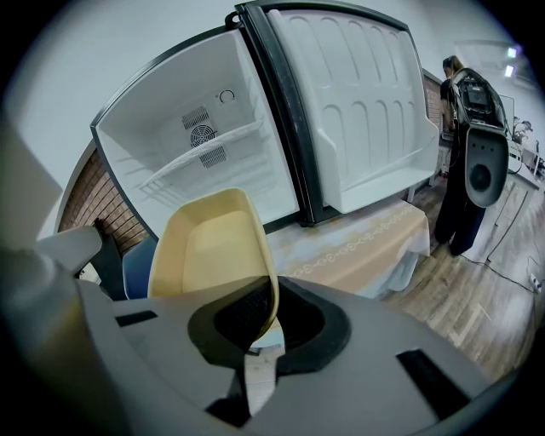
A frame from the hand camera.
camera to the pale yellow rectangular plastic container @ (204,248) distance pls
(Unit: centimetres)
15.9
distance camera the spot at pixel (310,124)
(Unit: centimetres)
17.8
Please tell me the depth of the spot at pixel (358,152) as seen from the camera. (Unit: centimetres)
21.7
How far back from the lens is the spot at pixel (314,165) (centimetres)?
21.4
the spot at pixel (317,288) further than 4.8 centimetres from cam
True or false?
true
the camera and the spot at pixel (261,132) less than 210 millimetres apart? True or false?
false
